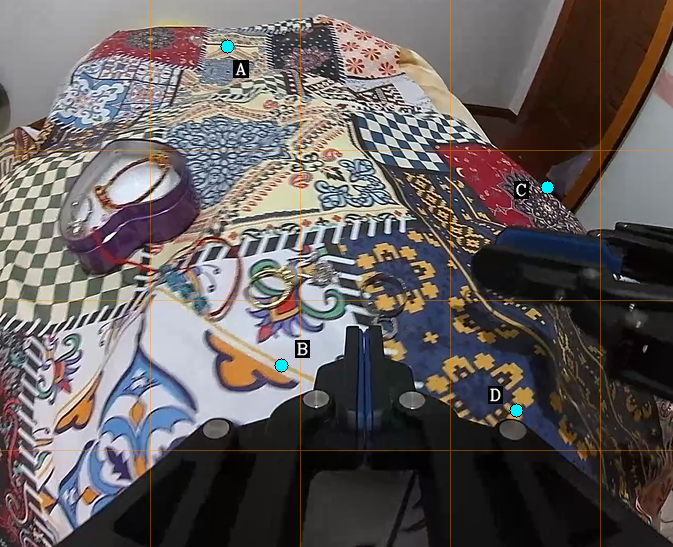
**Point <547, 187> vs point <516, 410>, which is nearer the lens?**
point <516, 410>

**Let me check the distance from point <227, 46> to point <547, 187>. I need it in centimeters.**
156.5

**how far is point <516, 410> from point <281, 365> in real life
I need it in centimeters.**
9.2

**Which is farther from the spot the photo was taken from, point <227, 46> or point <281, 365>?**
point <227, 46>

